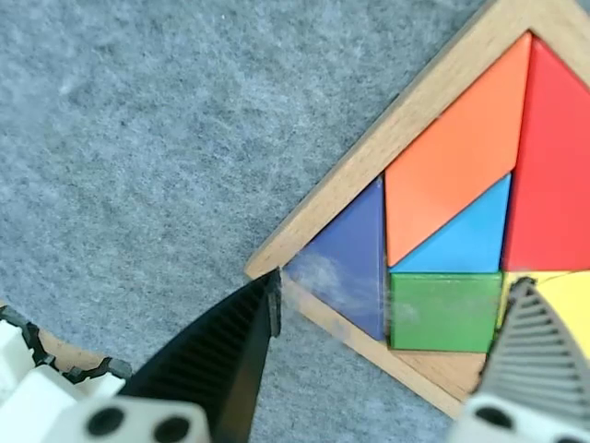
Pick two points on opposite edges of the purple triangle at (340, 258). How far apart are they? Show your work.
Real size ≈ 3.1 cm
Edge pixels: (292, 258), (383, 258)
Size in pixels = 383 - 292 = 91 px
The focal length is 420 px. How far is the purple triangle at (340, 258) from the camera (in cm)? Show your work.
Depth = focal length * real size / size in pixels = 420 * 3.1 / 91 = 14.3 cm
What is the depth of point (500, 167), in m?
0.119
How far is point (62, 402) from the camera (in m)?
0.194
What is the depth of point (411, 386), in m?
0.169
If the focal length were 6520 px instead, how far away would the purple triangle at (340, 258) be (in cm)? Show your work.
Depth = focal length * real size / size in pixels = 6520 * 3.1 / 91 = 222.1 cm
